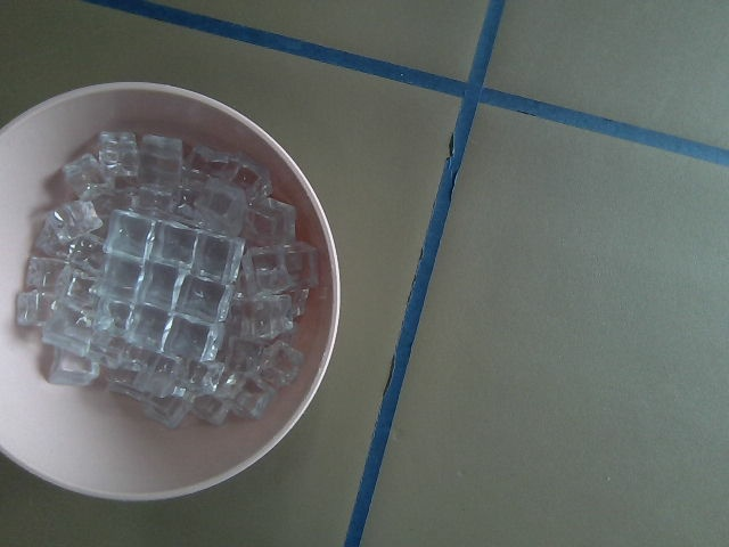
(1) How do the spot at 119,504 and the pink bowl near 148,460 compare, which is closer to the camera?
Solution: pink bowl near 148,460
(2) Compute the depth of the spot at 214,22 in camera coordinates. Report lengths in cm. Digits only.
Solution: 34.4
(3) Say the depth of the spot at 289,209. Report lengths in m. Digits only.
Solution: 0.300
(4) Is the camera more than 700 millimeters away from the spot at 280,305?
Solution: No
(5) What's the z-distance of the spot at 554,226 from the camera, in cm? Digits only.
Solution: 34.1
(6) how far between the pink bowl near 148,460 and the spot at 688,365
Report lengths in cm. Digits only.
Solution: 33.6
